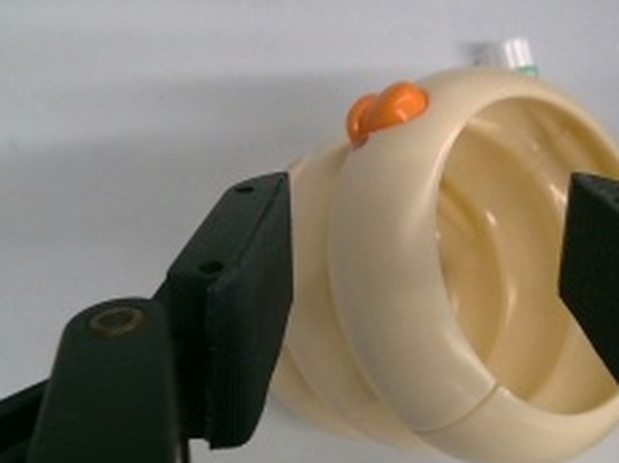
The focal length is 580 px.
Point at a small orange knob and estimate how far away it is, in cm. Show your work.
Pixel: (383, 111)
Edges: (348, 127), (420, 91)
Apparent size = sqrt((420 - 348)^2 + (127 - 91)^2) = 80 px
Physical size: about 1.9 cm
Depth = focal length * physical size / apparent size = 580 * 1.9 / 80 = 13.8 cm
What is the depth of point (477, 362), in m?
0.12
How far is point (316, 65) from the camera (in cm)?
23.3
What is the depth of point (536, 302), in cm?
19.8
